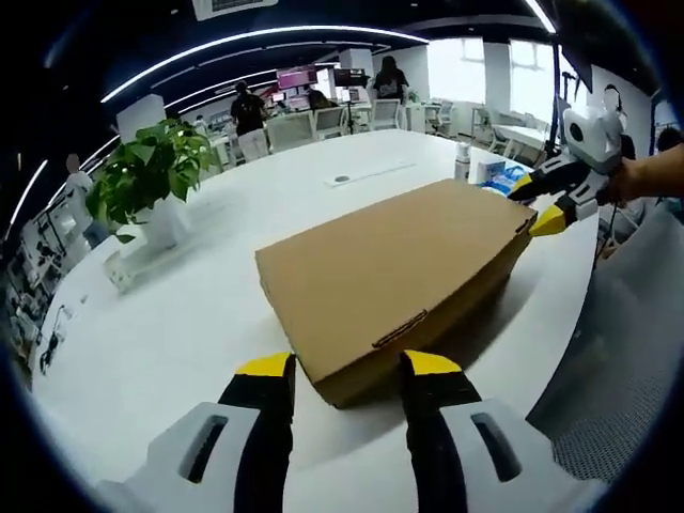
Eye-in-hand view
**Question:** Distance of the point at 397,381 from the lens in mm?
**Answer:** 188 mm

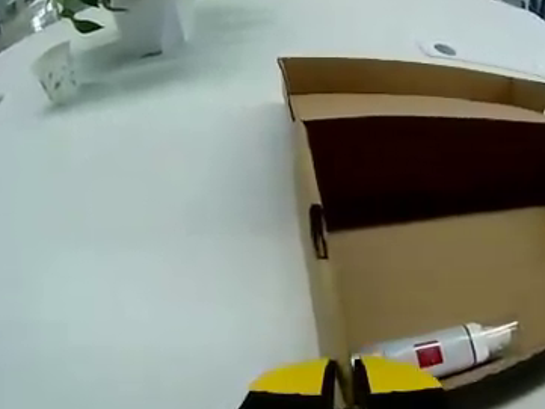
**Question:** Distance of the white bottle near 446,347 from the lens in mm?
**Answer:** 150 mm

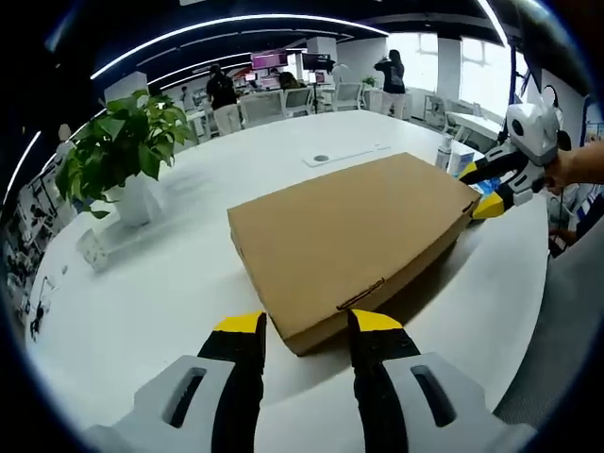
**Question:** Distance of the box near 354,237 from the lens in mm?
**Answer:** 161 mm

